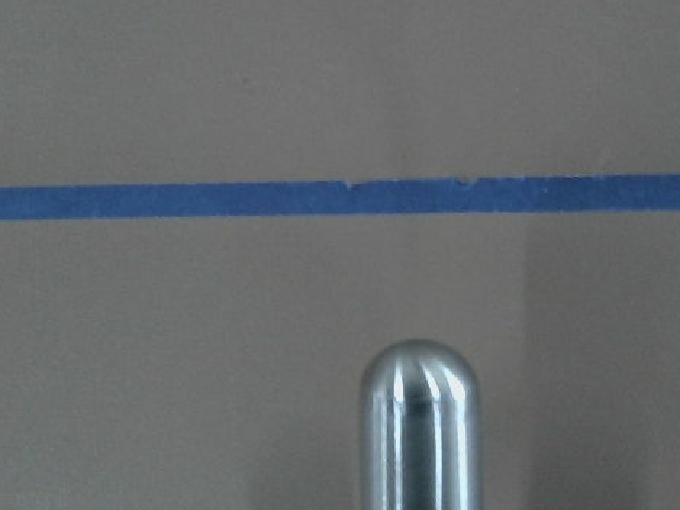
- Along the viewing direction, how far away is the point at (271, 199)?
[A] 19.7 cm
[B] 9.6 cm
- [A] 19.7 cm
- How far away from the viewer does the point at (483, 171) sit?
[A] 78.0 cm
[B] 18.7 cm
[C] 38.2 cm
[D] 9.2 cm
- [B] 18.7 cm
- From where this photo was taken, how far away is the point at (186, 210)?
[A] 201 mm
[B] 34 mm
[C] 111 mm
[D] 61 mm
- [A] 201 mm
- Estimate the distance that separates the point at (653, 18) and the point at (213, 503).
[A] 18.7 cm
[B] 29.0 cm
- [A] 18.7 cm
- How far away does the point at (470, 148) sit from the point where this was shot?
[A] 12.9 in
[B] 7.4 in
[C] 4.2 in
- [B] 7.4 in
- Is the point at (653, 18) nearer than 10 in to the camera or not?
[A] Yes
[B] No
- [A] Yes
